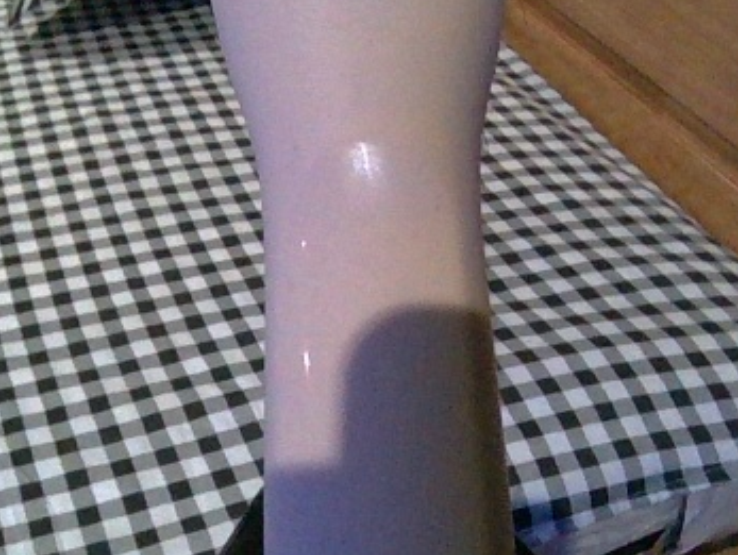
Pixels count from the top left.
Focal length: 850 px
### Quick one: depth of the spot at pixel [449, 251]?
8.2 cm.

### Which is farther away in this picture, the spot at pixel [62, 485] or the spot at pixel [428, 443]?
Farther: the spot at pixel [62, 485]

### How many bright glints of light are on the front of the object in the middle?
Three glints.

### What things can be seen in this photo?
A smooth, pale, glossy object in front of a black and white checked cloth, with a brown wood-like surface at the right.

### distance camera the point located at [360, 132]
Around 8.4 cm.

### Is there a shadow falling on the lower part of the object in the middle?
Yes, there is.

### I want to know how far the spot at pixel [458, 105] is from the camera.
8.9 cm or so.

